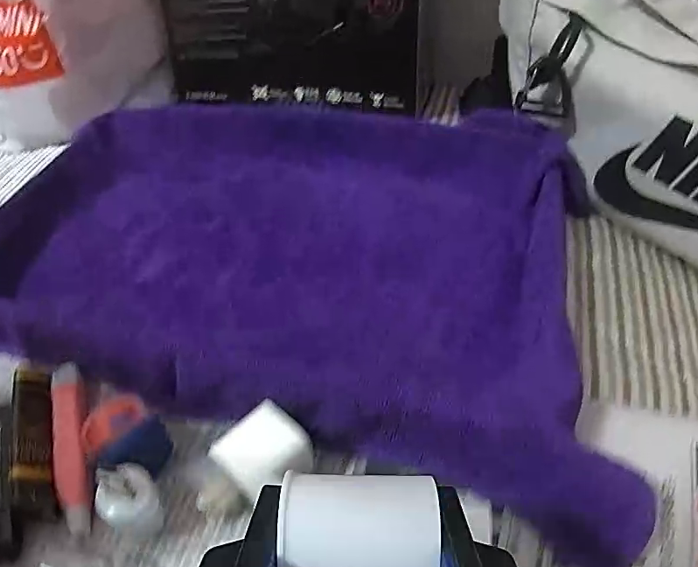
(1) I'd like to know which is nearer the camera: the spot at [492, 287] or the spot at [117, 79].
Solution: spot at [492, 287]
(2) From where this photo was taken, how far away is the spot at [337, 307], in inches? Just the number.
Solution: 10
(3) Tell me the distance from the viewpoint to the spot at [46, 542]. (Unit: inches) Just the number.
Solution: 7
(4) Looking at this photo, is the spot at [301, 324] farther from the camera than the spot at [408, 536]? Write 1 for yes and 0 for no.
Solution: 1
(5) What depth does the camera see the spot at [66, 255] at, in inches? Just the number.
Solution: 12
